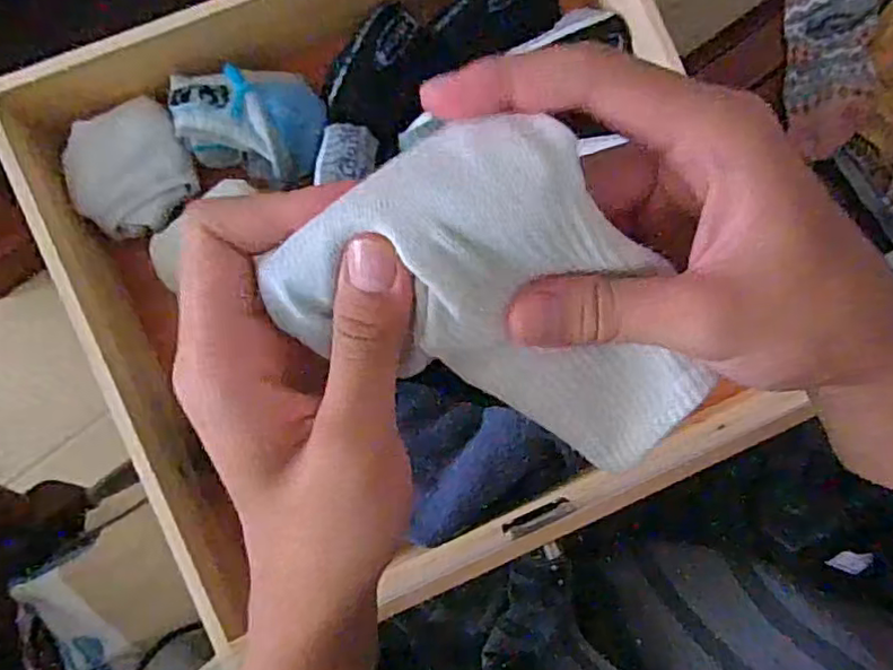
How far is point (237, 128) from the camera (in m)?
0.443
